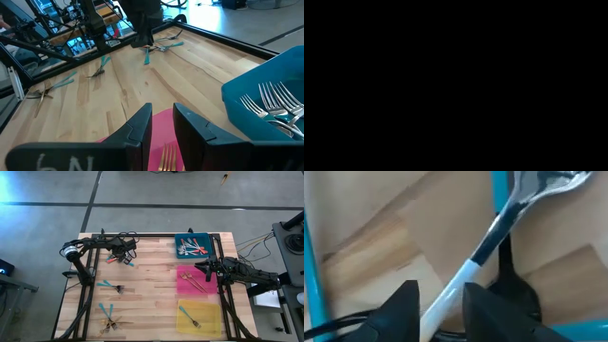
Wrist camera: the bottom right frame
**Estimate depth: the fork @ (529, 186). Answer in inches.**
4.2 in

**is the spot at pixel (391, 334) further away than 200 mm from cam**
no

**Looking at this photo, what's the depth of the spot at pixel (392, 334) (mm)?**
68 mm

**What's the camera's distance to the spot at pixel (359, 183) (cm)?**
12.5 cm

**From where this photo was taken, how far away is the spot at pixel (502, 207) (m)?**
0.114 m

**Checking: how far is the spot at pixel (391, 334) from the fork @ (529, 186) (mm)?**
67 mm

